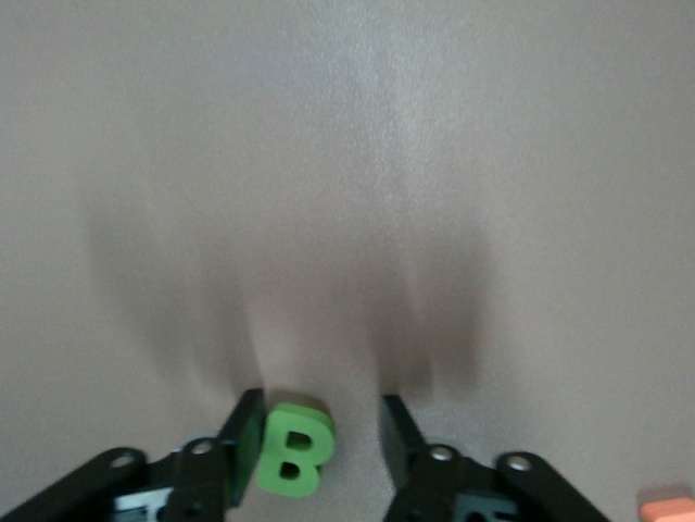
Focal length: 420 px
I'd like the distance from the camera to the spot at pixel (412, 496). Use cm.

9.1 cm

distance from camera to the spot at pixel (348, 472)? Use cm.

15.6 cm

quick q: the spot at pixel (393, 299) under 6 cm from the cam? Answer yes or no.

no

Along the viewing direction, how far away is the spot at pixel (415, 129)? Use cm.

14.1 cm

The spot at pixel (10, 228) — depth? Use cm.

15.2 cm

From where this photo was taken, how far away is the spot at pixel (54, 278)? Use cm.

15.3 cm

Where along the depth axis is the spot at pixel (440, 112), counting from the camera? Use cm.

14.0 cm

Can you estimate how far the spot at pixel (348, 472) is from the spot at pixel (412, 496)? Use cm.

7.2 cm

